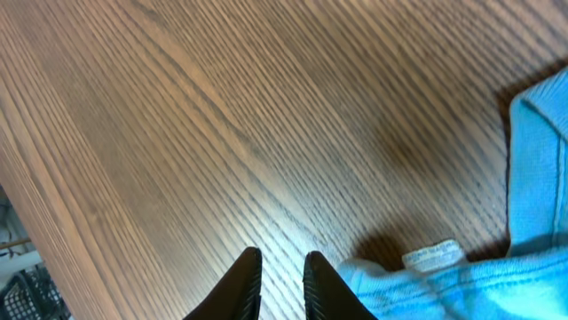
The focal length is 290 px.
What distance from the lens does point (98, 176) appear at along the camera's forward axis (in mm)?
233

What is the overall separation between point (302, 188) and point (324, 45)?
0.251 ft

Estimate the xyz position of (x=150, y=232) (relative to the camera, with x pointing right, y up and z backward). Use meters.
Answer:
(-0.101, -0.054, -0.215)

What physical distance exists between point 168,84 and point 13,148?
0.210m

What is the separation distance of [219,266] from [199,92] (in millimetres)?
115

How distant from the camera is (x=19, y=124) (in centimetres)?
27.1

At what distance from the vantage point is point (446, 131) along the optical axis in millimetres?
129

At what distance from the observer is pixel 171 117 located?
19.4 cm

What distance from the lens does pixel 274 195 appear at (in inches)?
6.65

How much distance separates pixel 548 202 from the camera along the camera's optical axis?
0.116 metres

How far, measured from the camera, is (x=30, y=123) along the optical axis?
0.262 m

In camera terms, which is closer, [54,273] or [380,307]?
[380,307]

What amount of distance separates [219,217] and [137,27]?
0.143 meters

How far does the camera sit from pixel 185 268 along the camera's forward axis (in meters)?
0.205

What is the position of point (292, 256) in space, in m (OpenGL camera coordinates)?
(0.004, -0.056, -0.169)

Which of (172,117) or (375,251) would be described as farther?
(172,117)

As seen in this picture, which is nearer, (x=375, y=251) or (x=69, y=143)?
(x=375, y=251)

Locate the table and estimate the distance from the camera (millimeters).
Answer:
(177, 133), 193 millimeters
